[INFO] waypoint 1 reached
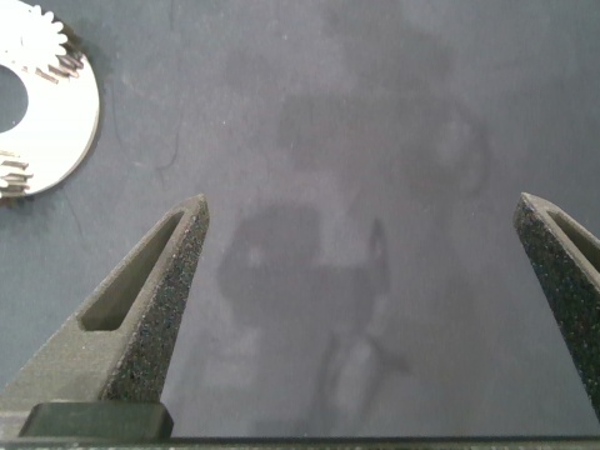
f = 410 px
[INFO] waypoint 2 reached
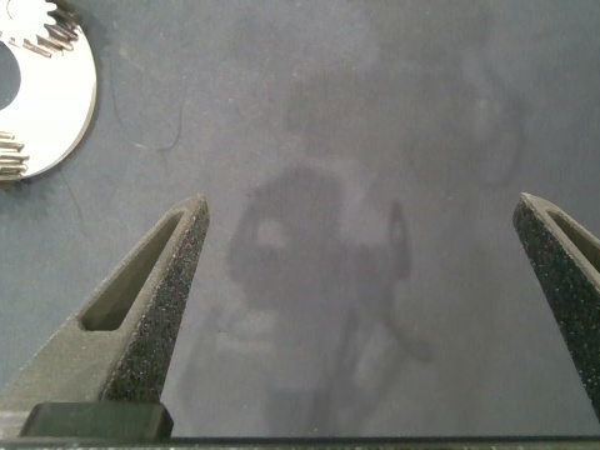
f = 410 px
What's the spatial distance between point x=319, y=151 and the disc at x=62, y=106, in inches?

around 6.8 inches

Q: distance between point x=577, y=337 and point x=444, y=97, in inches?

around 8.9 inches

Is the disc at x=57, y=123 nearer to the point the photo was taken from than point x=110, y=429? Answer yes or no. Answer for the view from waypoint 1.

no

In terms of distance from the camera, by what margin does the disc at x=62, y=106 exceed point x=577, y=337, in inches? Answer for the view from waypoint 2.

around 7.4 inches

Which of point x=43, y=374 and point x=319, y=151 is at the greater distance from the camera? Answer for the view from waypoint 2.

point x=319, y=151

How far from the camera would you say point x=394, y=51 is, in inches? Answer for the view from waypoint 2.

around 10.9 inches

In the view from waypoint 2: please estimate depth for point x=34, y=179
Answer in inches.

around 11.4 inches

